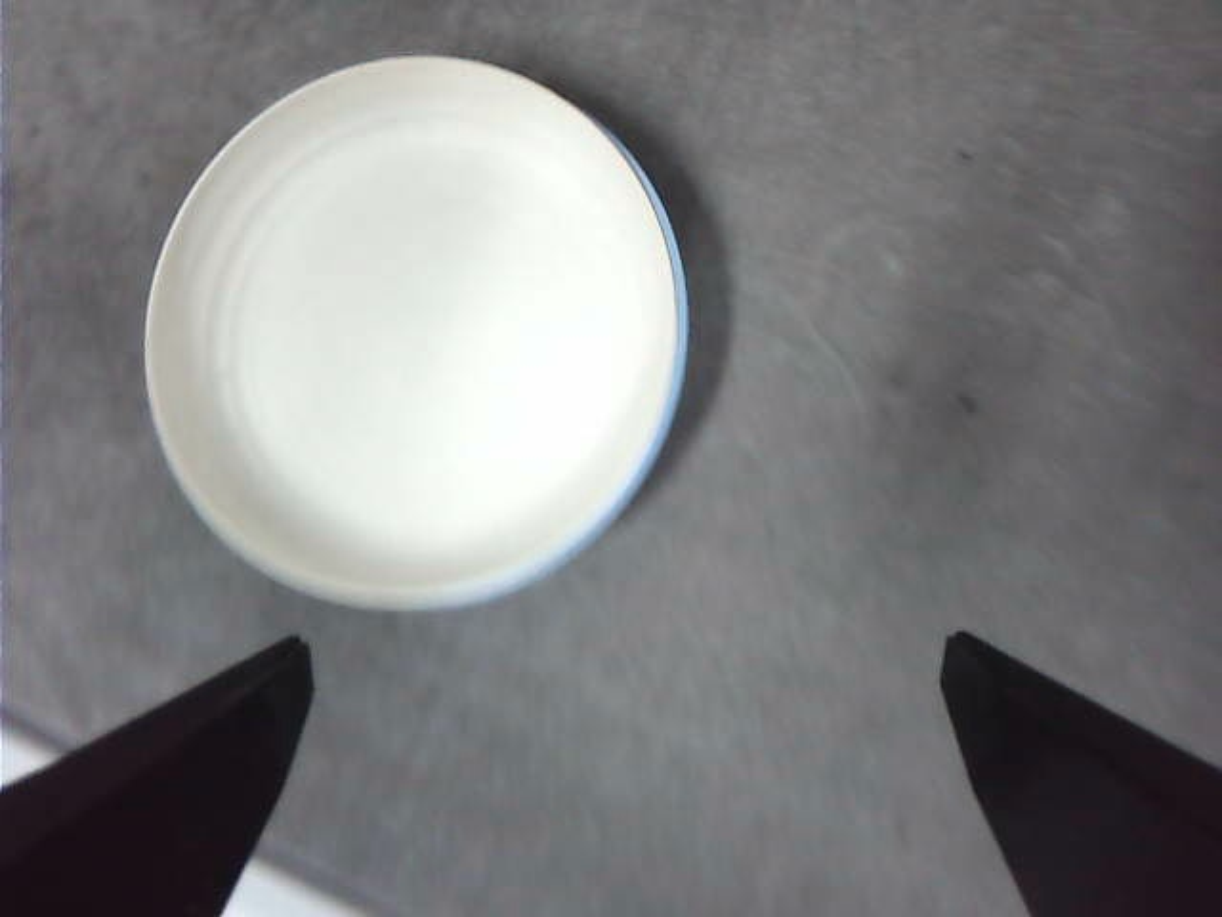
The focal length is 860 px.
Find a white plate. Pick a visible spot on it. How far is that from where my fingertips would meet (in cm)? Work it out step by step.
Where the fingertips would meet: at (633, 662), depth ≈ 12.3 cm
White plate: at (417, 329), depth ≈ 33.5 cm
Ahead = object depth − fingertip depth = 33.5 − 12.3 = 21.2 cm
Right of the fingertips ≈ -8.2 cm
Down from the fingertips ≈ -7.9 cm
Total distance = √(ahead² + right² + down²) = √(21.2² + (-8.2)² + (-7.9)²) = 24.1 cm
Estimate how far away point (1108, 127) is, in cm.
28.7
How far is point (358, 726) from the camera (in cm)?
34.1
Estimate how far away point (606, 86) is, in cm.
33.4
